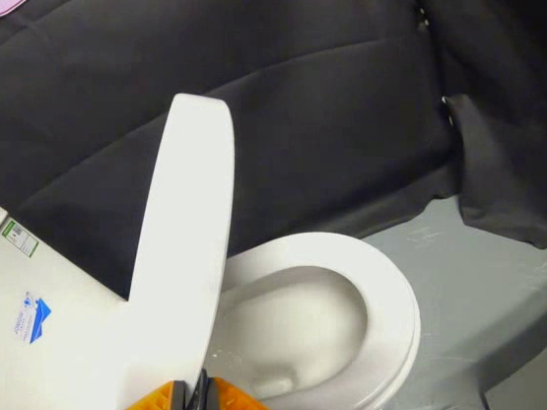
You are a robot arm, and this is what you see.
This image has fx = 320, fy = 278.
What's the range from the camera to the tank at x=1, y=323?
The image puts the tank at x=1, y=323 at a depth of 0.27 meters.
how far past point x=1, y=98 is point x=114, y=221, depth-wise
Relative to point x=1, y=98, point x=114, y=221 is further back by 0.25 meters.
Check if the seat at x=390, y=323 is closer to camera than point x=100, y=254.
Yes.
